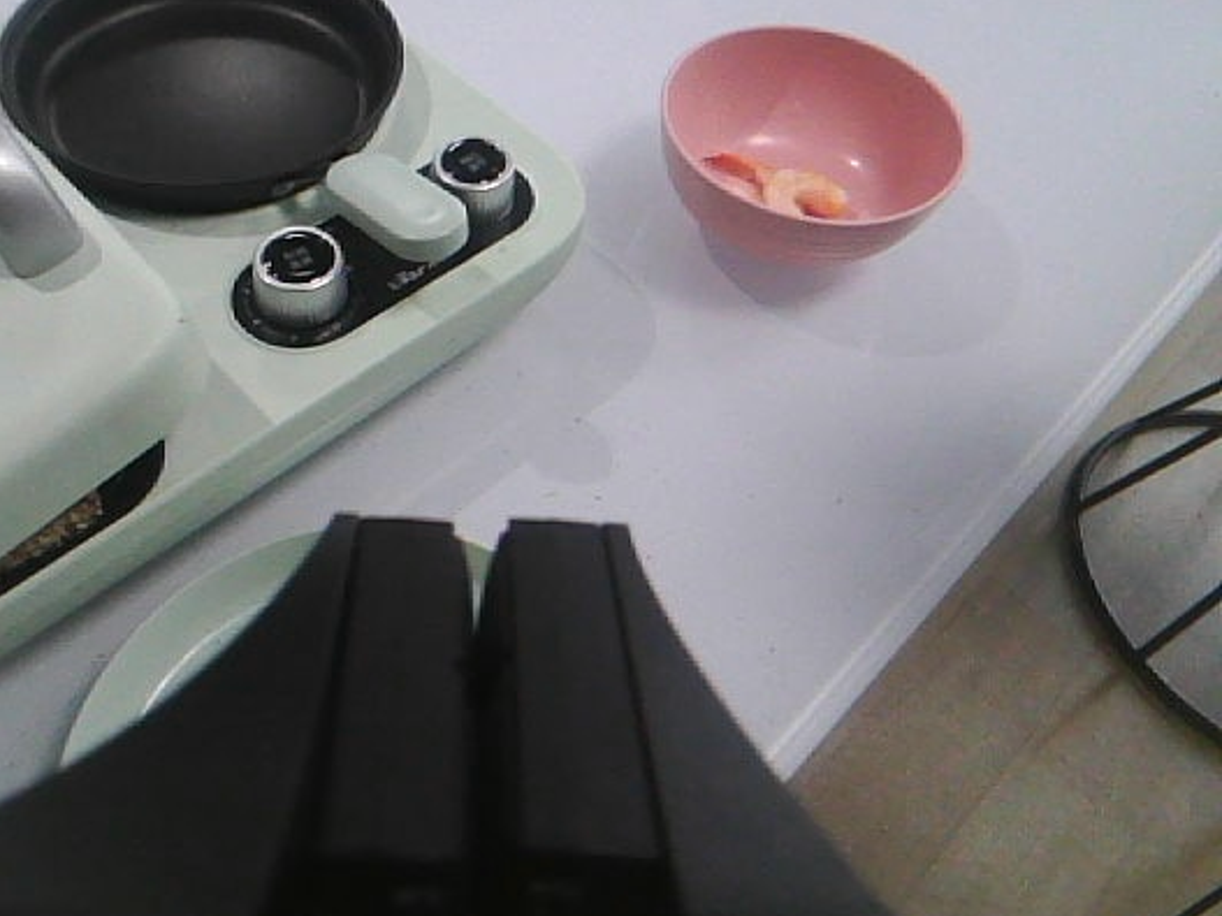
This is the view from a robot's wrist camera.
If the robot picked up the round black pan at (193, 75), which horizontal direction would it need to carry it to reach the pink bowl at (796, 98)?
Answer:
right
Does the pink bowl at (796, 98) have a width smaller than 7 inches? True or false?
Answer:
true
